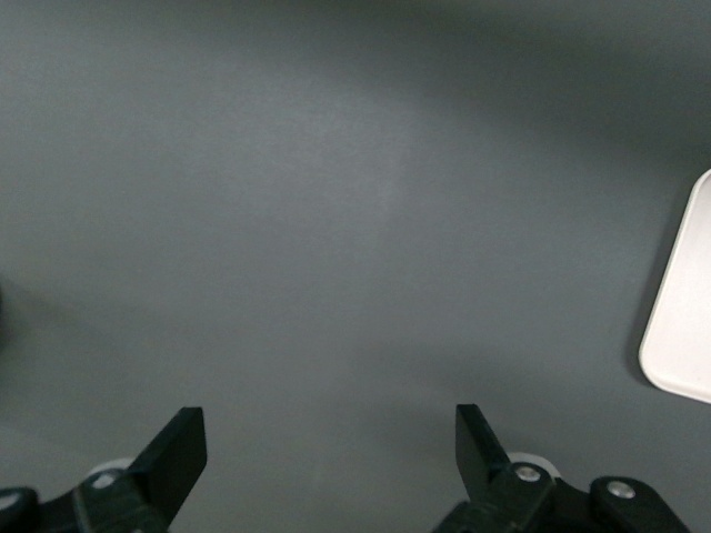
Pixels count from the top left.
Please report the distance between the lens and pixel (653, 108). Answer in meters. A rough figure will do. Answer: 0.40 m.
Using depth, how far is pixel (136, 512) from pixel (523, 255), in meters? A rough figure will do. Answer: 0.40 m.
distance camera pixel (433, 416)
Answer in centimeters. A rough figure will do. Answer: 44 cm.
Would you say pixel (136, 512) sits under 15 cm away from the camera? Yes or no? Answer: Yes.
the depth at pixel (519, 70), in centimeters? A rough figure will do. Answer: 41 cm.
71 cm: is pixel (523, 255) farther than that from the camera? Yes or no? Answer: No.
